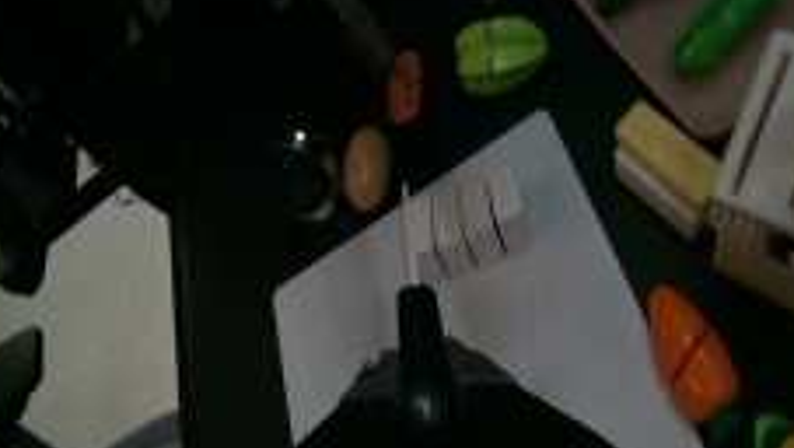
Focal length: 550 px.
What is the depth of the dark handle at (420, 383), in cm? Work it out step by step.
Physical size ≈ 1.2 cm
Edge pixels: (400, 383), (456, 383)
Size in pixels = 456 − 400 = 56 px
Distance = focal length × physical size ÷ size in pixels = 550 × 1.2 ÷ 56 = 11.8 cm
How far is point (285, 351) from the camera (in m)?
0.491
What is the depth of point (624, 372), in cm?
36.8
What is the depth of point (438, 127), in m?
0.503
